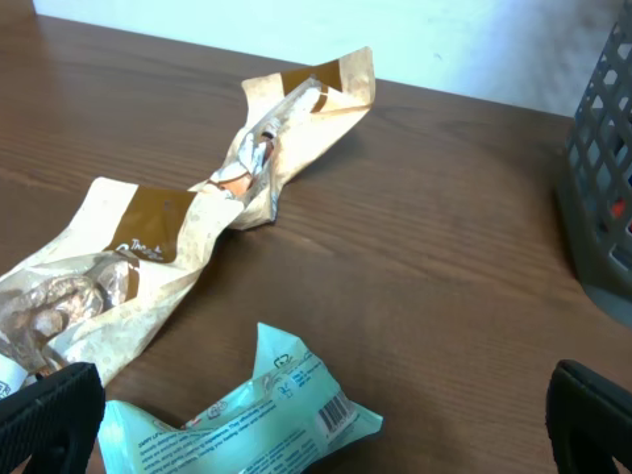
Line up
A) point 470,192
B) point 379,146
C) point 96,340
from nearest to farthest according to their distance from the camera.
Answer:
point 96,340, point 470,192, point 379,146

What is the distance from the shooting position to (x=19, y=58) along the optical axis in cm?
50.8

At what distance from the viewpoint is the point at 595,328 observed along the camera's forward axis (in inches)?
12.11

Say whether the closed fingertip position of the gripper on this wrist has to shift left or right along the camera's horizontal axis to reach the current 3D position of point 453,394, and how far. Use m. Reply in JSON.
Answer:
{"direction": "right", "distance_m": 0.085}

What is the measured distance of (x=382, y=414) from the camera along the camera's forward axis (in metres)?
0.24

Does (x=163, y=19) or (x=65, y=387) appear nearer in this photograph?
(x=65, y=387)

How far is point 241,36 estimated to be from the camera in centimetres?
59.1

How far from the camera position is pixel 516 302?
0.32m

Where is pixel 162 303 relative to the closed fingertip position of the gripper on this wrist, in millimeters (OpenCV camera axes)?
(-81, 3, 139)

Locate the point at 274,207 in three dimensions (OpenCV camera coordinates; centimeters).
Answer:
(-3.4, -2.4, 34.2)

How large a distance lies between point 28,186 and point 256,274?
8.22 inches

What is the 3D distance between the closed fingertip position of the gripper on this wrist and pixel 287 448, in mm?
106

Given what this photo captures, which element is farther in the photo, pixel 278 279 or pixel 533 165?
pixel 533 165

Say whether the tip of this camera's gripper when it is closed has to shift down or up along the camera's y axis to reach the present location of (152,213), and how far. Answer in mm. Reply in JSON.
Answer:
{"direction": "up", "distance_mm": 50}

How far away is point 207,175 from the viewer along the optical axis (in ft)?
1.25

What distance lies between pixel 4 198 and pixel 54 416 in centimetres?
33.7

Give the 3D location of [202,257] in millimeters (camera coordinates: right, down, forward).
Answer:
(-64, 11, 237)

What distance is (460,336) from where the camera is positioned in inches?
11.31

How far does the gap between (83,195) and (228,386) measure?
21.0 cm

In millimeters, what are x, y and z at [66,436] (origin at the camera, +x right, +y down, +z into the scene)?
(-41, 33, 68)

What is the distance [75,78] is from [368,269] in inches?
16.33

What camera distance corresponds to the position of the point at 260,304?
28.5 cm

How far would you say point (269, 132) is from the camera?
12.71 inches

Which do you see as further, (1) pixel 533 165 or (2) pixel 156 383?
(1) pixel 533 165

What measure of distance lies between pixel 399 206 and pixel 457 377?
16.6 centimetres

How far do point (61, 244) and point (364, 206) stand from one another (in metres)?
0.24

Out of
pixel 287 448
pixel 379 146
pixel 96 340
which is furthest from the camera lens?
pixel 379 146
